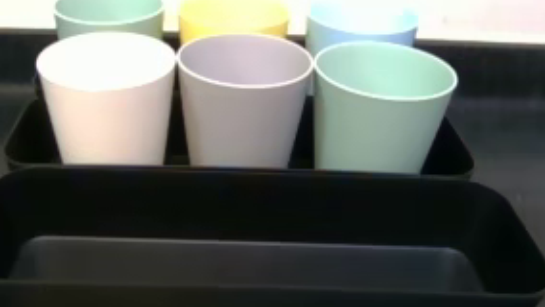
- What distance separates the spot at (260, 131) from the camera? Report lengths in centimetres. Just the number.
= 34.3
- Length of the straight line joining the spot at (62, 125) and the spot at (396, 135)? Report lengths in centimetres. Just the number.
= 18.1
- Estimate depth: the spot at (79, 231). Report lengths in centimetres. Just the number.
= 33.1
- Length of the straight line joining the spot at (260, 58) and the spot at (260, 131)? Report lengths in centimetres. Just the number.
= 6.0
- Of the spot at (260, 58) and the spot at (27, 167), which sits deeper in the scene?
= spot at (260, 58)
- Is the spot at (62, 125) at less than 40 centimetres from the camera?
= yes
